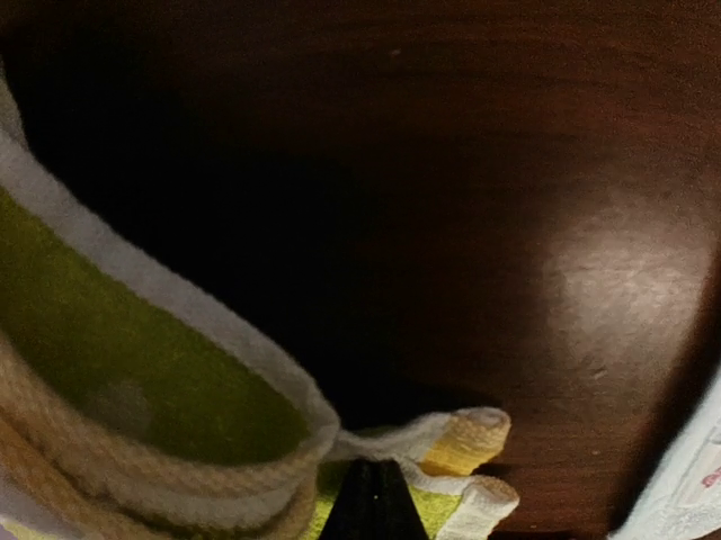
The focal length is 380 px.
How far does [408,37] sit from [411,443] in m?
0.078

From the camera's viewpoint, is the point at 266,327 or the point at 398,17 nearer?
the point at 398,17

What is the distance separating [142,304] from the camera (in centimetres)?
6.4

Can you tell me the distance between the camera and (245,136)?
0.057 meters

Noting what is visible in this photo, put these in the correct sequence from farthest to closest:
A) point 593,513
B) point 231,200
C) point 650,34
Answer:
1. point 593,513
2. point 231,200
3. point 650,34

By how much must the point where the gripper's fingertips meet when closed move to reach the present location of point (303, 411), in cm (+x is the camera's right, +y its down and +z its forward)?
(-1.4, -2.7, -2.1)

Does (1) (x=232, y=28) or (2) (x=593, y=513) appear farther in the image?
(2) (x=593, y=513)

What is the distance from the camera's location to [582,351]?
0.216ft

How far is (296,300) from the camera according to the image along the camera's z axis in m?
0.071

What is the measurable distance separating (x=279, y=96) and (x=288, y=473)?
67 mm

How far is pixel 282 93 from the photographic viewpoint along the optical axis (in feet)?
0.172

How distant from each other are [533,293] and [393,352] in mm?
29

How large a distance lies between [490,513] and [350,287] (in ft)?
0.243

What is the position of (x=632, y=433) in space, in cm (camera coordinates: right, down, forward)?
(6.7, 3.9, 7.5)

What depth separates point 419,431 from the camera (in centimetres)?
7.8

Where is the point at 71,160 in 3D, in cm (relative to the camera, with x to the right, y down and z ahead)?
(-6.7, -2.7, 6.4)

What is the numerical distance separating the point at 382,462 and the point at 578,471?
56 mm

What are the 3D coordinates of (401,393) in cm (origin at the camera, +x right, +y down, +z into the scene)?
(0.7, 2.4, 7.8)

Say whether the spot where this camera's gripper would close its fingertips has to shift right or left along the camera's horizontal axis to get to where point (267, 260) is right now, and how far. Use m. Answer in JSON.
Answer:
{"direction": "left", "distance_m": 0.020}

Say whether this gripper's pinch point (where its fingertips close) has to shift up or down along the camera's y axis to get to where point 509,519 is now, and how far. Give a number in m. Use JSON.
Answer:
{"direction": "down", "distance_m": 0.025}

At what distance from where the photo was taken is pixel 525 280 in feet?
0.200

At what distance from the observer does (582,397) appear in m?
0.072

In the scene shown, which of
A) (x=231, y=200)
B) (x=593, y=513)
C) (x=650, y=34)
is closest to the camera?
(x=650, y=34)

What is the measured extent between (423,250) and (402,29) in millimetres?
35

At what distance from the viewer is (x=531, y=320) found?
64mm

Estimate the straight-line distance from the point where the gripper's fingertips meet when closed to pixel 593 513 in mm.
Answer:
79
